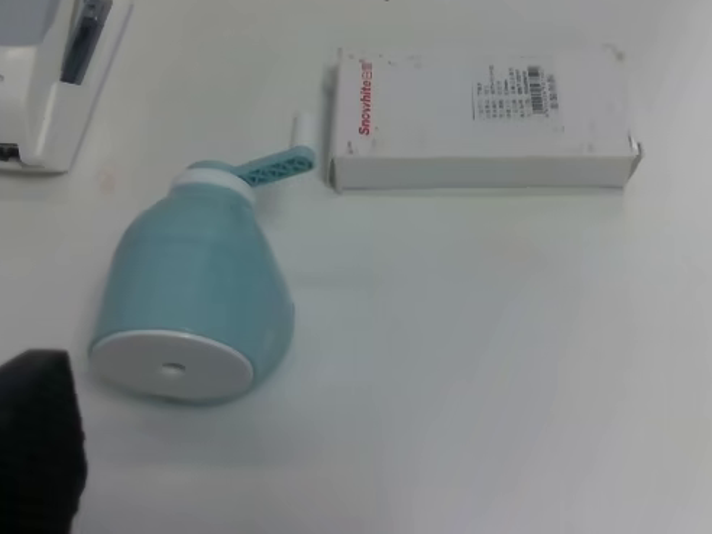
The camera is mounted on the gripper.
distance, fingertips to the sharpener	21.7 cm.
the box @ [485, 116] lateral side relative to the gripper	Right.
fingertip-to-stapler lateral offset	19.4 cm to the left.
